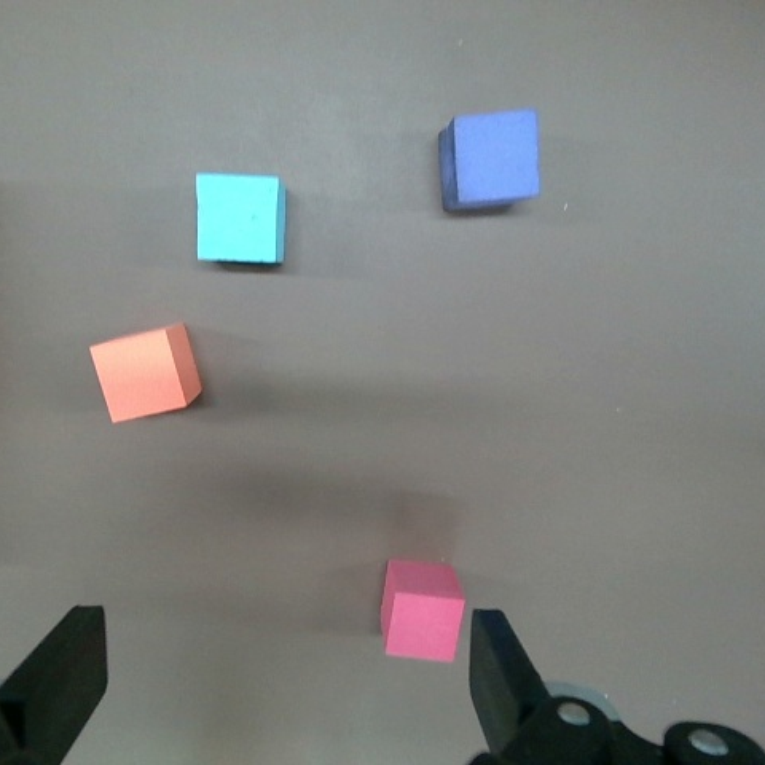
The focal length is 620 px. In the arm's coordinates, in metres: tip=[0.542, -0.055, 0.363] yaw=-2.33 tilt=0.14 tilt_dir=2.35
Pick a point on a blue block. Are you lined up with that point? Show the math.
Blue block: at (241, 207)
Where the gripper would land: (320, 364)
Offset right in the image ≈ -0.052 m
Offset up in the image ≈ 0.124 m
Image right, in the arm's axes = (cos(yaw), sin(yaw)) = (cos(-2.33), sin(-2.33)) = (-0.688, -0.725)
Image up, in the arm's axes = (-sin(yaw), cos(yaw)) = (0.725, -0.688)
Move = offset right * image right + offset up * image up = -0.052 * (-0.688, -0.725) + 0.124 * (0.725, -0.688) = (0.126, -0.048) m
Goal = tip + move = (0.542, -0.055) + (0.126, -0.048) = (0.668, -0.103) m
Length of the move = sqrt(0.126^2 + (-0.048)^2) = 0.135 m
Lined up (within 0.02 m)? 0.135 >= 0.02, so no
